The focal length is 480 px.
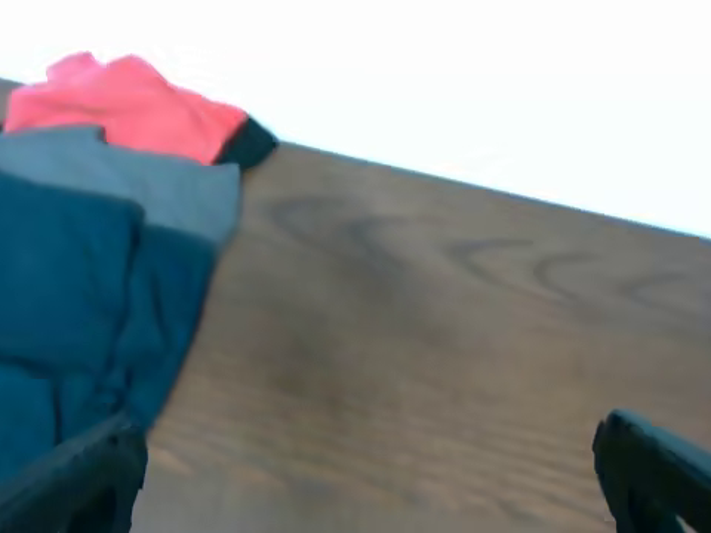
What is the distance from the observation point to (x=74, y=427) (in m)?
0.333

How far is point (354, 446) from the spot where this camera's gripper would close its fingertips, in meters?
0.316

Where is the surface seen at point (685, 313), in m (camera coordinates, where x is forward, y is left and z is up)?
(0.522, -0.369, -0.052)

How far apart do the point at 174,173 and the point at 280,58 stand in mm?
147

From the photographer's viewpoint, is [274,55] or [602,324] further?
[602,324]

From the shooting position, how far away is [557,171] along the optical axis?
0.527 metres

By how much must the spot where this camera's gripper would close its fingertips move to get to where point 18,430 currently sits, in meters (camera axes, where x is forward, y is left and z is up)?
(0.224, 0.223, -0.073)

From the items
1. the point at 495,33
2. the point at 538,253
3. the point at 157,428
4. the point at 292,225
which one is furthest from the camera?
the point at 538,253

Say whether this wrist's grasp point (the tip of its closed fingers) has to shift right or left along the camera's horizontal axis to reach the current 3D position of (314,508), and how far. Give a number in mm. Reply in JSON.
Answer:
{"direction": "left", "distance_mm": 33}

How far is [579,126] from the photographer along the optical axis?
474 mm

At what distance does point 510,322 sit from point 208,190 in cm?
32.2

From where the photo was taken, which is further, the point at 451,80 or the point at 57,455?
the point at 451,80

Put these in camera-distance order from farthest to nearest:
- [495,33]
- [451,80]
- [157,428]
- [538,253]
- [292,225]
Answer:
[538,253] → [292,225] → [451,80] → [495,33] → [157,428]

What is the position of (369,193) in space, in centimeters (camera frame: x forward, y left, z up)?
(52.8, -1.6, 8.0)

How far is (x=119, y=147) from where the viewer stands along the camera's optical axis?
1.478 ft

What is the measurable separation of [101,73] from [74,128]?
0.188 feet

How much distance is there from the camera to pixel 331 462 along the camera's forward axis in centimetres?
38.2

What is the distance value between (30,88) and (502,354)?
505mm

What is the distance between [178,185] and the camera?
1.480 ft

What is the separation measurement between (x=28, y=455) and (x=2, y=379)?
0.057 metres

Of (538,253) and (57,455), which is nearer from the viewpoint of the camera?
(57,455)

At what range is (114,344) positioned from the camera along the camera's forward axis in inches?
14.45

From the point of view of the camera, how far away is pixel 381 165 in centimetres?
55.1

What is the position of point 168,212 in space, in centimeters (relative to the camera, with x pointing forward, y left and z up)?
(43.7, 16.8, 4.8)

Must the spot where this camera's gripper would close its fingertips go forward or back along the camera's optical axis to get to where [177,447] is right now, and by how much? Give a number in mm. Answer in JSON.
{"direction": "forward", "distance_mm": 273}

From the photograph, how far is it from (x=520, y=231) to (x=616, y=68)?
188 mm

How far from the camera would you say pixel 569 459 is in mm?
416
